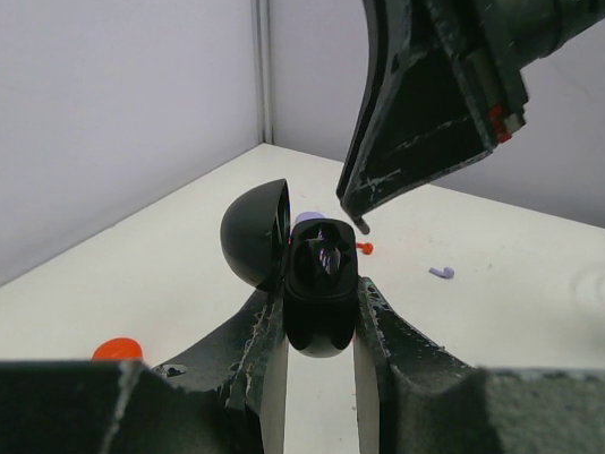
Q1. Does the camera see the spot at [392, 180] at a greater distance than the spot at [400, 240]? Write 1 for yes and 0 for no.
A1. 0

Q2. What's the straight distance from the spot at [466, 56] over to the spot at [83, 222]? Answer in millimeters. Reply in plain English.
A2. A string stretched from the spot at [466, 56] to the spot at [83, 222] would measure 629 mm.

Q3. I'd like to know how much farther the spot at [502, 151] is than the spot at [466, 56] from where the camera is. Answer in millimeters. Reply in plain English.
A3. With the spot at [466, 56] set to zero depth, the spot at [502, 151] sits at 568 mm.

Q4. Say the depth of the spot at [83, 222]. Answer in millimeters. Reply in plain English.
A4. The depth of the spot at [83, 222] is 679 mm.

